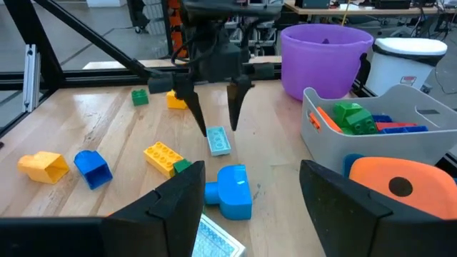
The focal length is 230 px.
- With image rows numbered from the top starting at zero, is the row number of the green brick at [140, 99] smaller than that of the blue brick at [89, 161]?
- yes
- A scanner reads this picture one horizontal line at a time, beginning with the top line. Which of the blue brick at [89, 161] or the green brick at [140, 99] does it reach first?
- the green brick
- Where would you grab the blue brick at [89, 161], its right or left side, to pull it out toward the nearest side edge of the image?
- left
